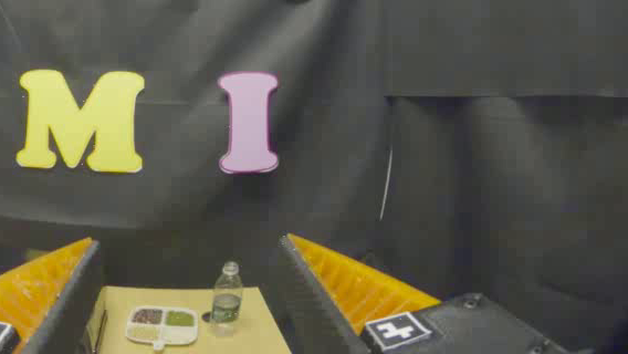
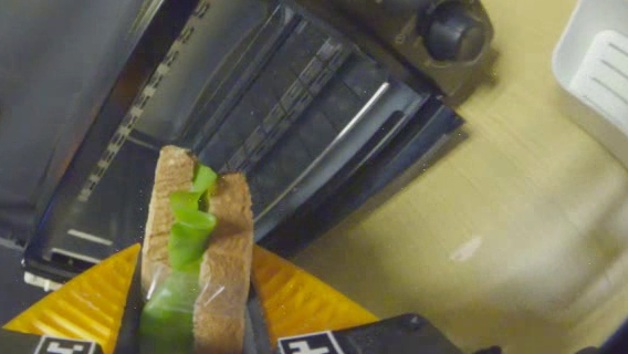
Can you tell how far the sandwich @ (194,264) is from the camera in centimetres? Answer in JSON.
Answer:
{"result_cm": 11.2}
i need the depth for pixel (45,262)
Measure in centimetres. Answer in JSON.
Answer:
{"result_cm": 18.6}
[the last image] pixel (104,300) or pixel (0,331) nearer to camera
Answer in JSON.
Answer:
{"result": "pixel (0,331)"}
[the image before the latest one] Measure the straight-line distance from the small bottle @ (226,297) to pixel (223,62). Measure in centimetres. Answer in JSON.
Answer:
{"result_cm": 65.6}
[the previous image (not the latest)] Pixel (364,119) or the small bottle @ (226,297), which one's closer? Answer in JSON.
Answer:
{"result": "small bottle @ (226,297)"}
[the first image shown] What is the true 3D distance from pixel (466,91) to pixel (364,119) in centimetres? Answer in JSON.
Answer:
{"result_cm": 33.8}
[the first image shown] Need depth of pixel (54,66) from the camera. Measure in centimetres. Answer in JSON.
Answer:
{"result_cm": 67.4}
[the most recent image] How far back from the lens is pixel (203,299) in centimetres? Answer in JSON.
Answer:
{"result_cm": 10.6}
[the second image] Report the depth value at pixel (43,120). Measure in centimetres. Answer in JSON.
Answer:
{"result_cm": 49.3}
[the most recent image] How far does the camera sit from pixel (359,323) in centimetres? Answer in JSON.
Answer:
{"result_cm": 10.1}
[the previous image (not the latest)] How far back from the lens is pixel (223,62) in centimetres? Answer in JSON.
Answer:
{"result_cm": 85.6}
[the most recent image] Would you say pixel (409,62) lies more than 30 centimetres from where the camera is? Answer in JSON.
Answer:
{"result": false}
